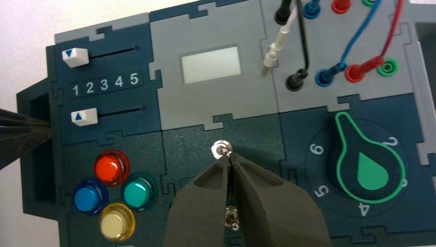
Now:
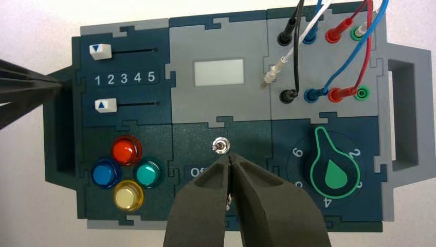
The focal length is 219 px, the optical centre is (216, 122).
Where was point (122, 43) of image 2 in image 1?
[99, 47]
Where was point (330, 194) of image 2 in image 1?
[368, 198]
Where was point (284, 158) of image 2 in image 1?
[300, 158]
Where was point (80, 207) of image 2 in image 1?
[63, 240]
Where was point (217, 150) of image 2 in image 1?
[217, 156]
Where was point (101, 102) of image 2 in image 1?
[77, 113]
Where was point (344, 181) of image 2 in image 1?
[385, 180]
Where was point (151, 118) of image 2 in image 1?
[138, 126]
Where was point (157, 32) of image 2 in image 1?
[137, 29]
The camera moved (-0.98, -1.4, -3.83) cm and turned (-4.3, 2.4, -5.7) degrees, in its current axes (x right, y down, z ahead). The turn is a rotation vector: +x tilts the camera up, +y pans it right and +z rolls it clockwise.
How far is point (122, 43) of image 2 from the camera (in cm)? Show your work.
In image 1: (99, 47)
Lens distortion: small
Corrected for the turn = (99, 47) rotated by (4.3, -2.4, 5.7) degrees = (92, 14)
Shift in x = 92 - 122 = -30 px
Pixels from centre = 92 - 216 = -124 px
Depth = (focal length * move right - pixels from centre * move ahead) / shift = (219 * (-0.98) - (-124) * (-3.83)) / (-30) = (-214.62 - 474.92) / (-30) = -689.54 / (-30) = 23.0 cm
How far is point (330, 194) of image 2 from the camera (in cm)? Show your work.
In image 1: (368, 198)
Lens distortion: small
Corrected for the turn = (368, 198) rotated by (4.3, -2.4, 5.7) degrees = (344, 192)
Shift in x = 344 - 330 = 14 px
Pixels from centre = 344 - 216 = 128 px
Depth = (focal length * move right - pixels from centre * move ahead) / shift = (219 * (-0.98) - 128 * (-3.83)) / 14 = (-214.62 - (-490.24)) / 14 = 275.62 / 14 = 19.7 cm
